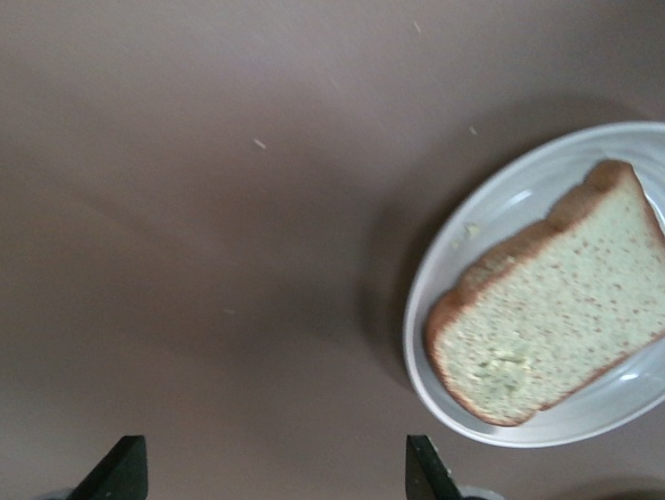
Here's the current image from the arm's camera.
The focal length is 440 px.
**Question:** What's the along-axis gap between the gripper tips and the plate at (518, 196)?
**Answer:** about 70 millimeters

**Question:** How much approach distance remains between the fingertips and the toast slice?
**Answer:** about 69 millimeters

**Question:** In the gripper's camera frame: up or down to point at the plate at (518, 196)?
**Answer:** up

